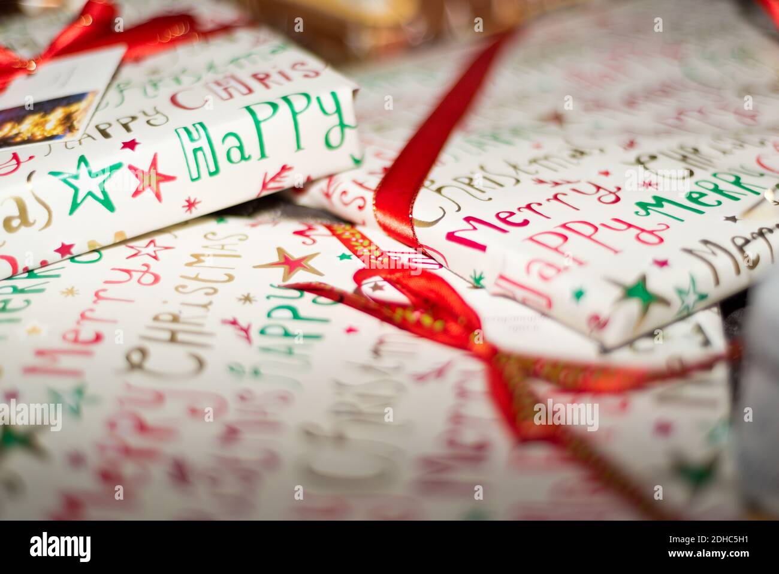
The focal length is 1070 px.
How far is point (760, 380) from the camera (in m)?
0.323
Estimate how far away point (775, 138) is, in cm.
44.9
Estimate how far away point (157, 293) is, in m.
0.391
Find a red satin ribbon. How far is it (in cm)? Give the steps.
Position in the image: (503, 367)
Edge pixels: (328, 227), (674, 514)
Span in the image = sqrt((674 - 328)^2 + (514 - 227)^2) = 450 px
Physical span: about 15.0 cm
Depth = focal length * physical span / span in the image = 1070 * 15.0 / 450 = 35.7 cm
